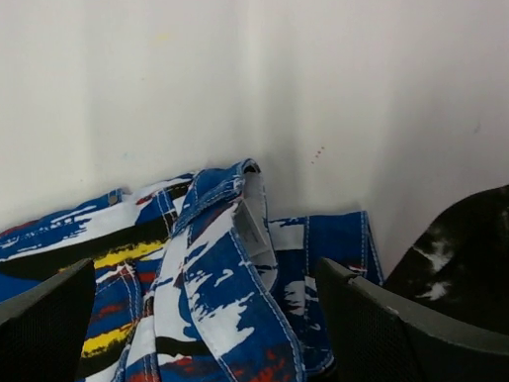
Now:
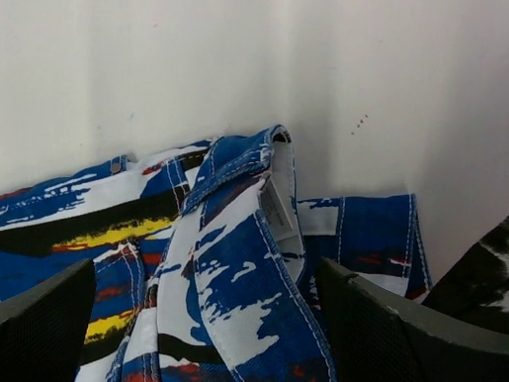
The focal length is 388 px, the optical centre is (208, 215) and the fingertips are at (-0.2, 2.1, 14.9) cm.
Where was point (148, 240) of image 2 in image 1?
[143, 261]
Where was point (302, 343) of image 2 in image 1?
[272, 331]
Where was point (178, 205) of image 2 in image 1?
[168, 229]
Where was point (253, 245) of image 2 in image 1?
[230, 256]
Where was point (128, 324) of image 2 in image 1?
[128, 335]
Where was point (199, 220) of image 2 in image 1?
[186, 239]
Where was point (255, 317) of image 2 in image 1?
[234, 313]
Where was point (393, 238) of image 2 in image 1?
[351, 249]
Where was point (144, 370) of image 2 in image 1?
[145, 369]
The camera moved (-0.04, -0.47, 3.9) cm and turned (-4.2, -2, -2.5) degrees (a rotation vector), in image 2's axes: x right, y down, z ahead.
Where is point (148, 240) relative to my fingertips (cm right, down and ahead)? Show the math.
Same point in image 1: (143, 261)
Lens distortion: small
With the camera's turn undone = (143, 261) rotated by (4.2, 2, 2.5) degrees = (156, 230)
Parallax in y = 230 - 240 = -10 px
Pixels from centre = 230 - 215 = 15 px
Depth = (focal length * move down - pixels from centre * move ahead) / parallax = (388 * (-0.47) - 15 * 3.9) / (-10) = (-182.36 - 58.5) / (-10) = -240.86 / (-10) = 24.1 cm
Right of the camera = (x - centre x) * depth / focal length = (148 - 208) * 24.1 / 388 = -3.7 cm
Down from the camera = (y - centre y) * depth / focal length = (240 - 215) * 24.1 / 388 = 1.6 cm
Offset = (right, down, depth) - fingertips = (-3.7, 1.6, 24.1) - (-0.2, 2.1, 14.9) = (-3.5, -0.5, 9.2) cm
Between the fingers? no
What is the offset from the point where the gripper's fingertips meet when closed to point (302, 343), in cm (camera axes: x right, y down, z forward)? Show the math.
Same point in image 1: (272, 331)
Lens distortion: small
With the camera's turn undone = (272, 331) rotated by (4.2, 2, 2.5) degrees = (280, 304)
Parallax in y = 304 - 343 = -39 px
Pixels from centre = 304 - 215 = 89 px
Depth = (focal length * move down - pixels from centre * move ahead) / parallax = (388 * (-0.47) - 89 * 3.9) / (-39) = (-182.36 - 347.1) / (-39) = -529.46 / (-39) = 13.6 cm
Right of the camera = (x - centre x) * depth / focal length = (302 - 208) * 13.6 / 388 = 3.3 cm
Down from the camera = (y - centre y) * depth / focal length = (343 - 215) * 13.6 / 388 = 4.5 cm
Offset = (right, down, depth) - fingertips = (3.3, 4.5, 13.6) - (-0.2, 2.1, 14.9) = (3.5, 2.4, -1.3) cm
Between the fingers? maybe
